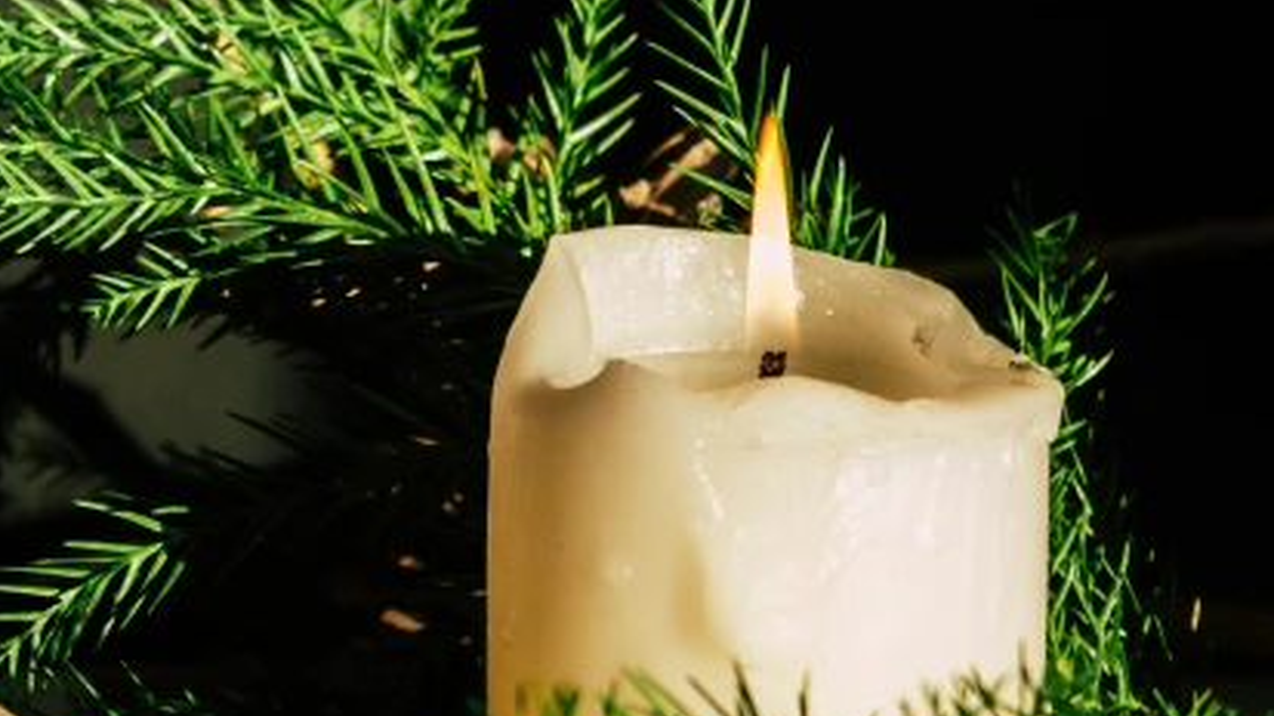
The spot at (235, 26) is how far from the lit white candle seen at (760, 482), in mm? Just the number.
180
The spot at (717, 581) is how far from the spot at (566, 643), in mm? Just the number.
23
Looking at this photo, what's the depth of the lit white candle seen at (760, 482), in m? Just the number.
0.471
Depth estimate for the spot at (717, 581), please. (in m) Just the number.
0.473
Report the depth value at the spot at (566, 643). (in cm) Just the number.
48.6
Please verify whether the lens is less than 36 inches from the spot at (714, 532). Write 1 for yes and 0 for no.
1
